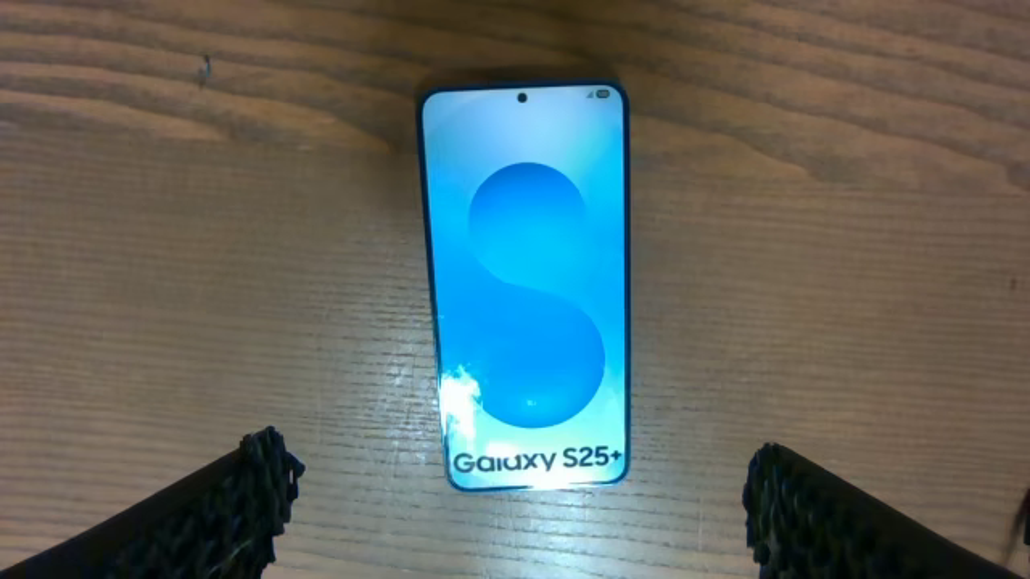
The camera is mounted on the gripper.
1. teleop here, will the phone fit between the pads at 12 cm open? Return a boolean.
True
2. Can you tell how far the phone is from the camera?
18.6 cm
3. what length is the phone
15.6 cm
